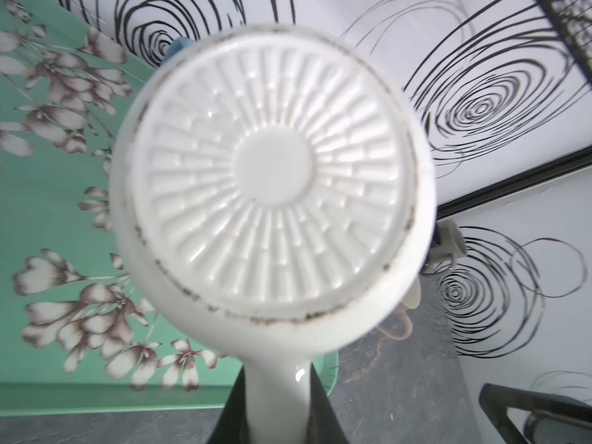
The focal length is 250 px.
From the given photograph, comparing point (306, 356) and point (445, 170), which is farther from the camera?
point (445, 170)

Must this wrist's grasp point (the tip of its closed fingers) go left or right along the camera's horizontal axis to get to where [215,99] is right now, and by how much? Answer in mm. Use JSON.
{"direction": "left", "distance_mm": 17}

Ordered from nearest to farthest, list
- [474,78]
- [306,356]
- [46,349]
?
[306,356] → [46,349] → [474,78]

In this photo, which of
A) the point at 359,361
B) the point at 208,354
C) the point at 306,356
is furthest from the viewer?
the point at 359,361

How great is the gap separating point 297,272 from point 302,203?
0.02 metres

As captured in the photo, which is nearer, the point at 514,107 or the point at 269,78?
the point at 269,78

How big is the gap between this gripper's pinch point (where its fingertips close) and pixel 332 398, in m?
0.28

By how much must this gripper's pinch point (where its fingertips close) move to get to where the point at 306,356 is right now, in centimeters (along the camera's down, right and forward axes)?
(-1.7, 1.0, -2.7)

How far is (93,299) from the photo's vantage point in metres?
0.18

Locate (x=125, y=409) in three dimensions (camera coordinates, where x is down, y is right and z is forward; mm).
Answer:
(124, -121, 165)

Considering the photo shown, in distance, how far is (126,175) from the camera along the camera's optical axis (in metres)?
0.06

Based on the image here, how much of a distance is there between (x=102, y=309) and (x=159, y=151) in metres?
0.18

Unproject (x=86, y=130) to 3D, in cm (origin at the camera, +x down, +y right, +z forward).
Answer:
(-8.0, -19.6, 21.7)

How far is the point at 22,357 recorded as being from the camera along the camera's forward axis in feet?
0.48

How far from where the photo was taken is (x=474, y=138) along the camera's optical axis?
0.52 metres

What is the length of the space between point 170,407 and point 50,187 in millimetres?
190

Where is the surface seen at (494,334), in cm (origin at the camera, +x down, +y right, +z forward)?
(25.6, 47.8, 63.8)

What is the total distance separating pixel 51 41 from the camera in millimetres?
222

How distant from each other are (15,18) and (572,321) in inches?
38.05

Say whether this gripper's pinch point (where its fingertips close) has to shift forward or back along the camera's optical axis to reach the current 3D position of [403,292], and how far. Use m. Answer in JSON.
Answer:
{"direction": "back", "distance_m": 0.019}

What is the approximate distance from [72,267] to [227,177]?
0.19 meters

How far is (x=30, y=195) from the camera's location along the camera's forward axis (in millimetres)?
176

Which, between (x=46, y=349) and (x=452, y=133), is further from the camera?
(x=452, y=133)

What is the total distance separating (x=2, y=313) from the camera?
147 millimetres

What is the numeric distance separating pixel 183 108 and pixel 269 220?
1.57 inches

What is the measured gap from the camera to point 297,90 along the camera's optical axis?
0.252 feet

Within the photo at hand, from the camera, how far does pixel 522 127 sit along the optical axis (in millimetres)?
509
